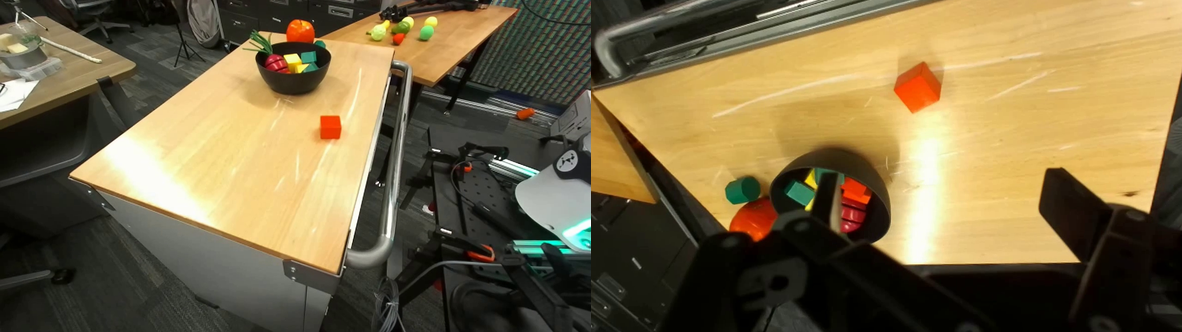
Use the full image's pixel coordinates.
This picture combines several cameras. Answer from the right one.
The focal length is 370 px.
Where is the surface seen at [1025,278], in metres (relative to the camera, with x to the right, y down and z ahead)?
(0.034, 0.028, 0.089)

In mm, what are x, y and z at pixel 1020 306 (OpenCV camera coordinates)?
(30, 31, 80)

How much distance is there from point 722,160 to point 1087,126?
52.2cm

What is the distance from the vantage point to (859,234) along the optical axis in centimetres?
55.2

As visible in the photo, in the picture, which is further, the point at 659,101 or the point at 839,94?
the point at 659,101

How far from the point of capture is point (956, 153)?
47.0 centimetres

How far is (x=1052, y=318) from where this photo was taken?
77 millimetres

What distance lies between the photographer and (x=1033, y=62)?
0.372 meters

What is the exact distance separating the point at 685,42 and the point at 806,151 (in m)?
0.221

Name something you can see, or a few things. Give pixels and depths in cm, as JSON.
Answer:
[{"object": "black bowl", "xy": [864, 170], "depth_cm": 48.6}, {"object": "red-orange block", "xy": [918, 88], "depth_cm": 39.0}, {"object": "tabletop", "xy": [1023, 122], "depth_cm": 41.8}, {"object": "apple", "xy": [753, 216], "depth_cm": 59.5}, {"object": "green block", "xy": [743, 189], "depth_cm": 57.8}]

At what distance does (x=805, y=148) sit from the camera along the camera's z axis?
0.529 meters

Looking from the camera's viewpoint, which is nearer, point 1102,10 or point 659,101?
point 1102,10

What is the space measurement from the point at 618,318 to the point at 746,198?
1.631 m

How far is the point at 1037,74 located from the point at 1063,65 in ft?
0.083

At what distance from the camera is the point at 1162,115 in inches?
14.79

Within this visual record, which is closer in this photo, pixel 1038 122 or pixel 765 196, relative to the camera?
pixel 1038 122

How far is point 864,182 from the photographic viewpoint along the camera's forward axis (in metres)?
0.466

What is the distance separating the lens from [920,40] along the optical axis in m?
0.385
